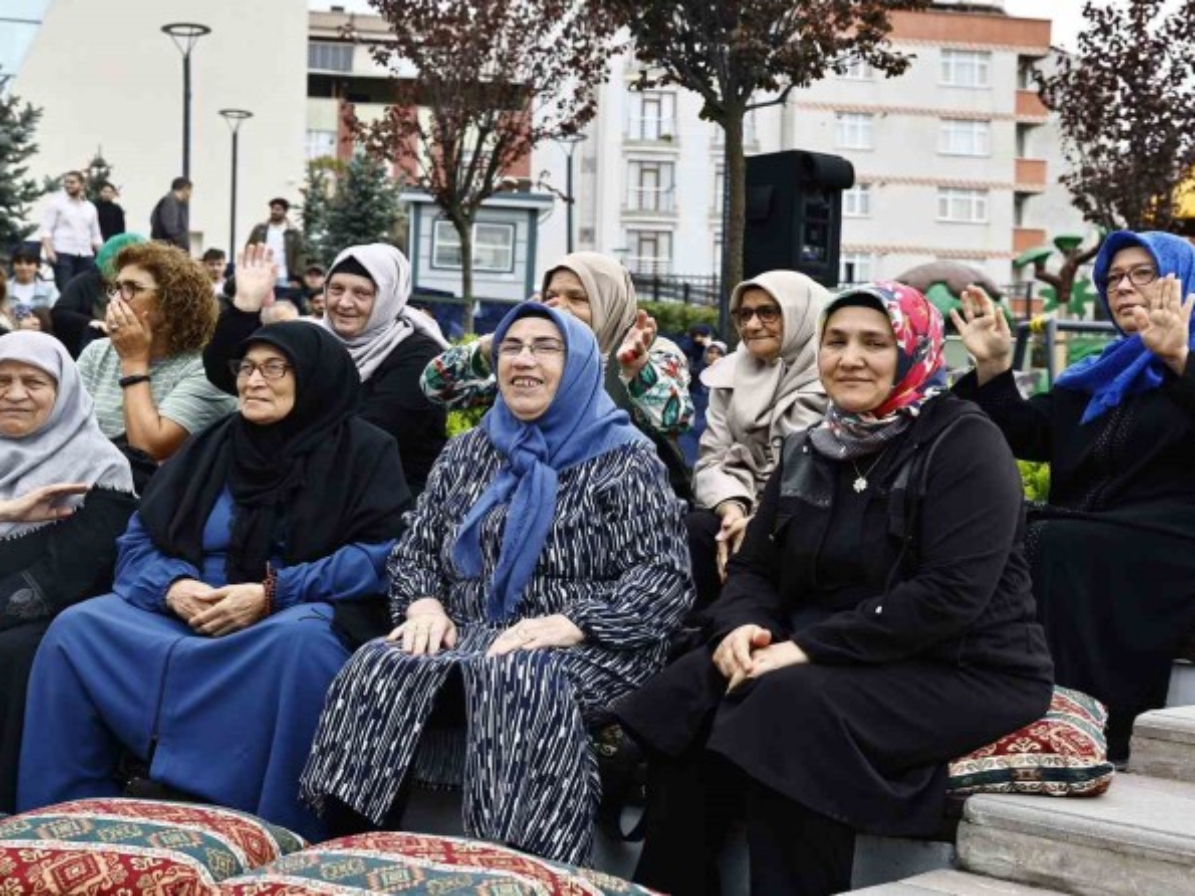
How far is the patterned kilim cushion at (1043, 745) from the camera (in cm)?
432.8
